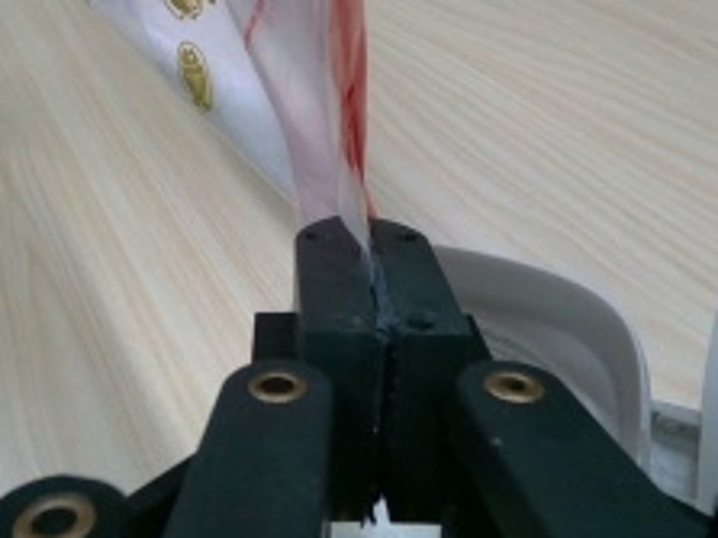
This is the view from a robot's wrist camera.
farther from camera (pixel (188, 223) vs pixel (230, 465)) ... Pixel (188, 223)
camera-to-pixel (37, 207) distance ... 339mm
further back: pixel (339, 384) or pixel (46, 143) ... Pixel (46, 143)
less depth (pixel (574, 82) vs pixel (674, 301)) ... Pixel (674, 301)
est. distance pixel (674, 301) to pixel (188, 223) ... 207mm
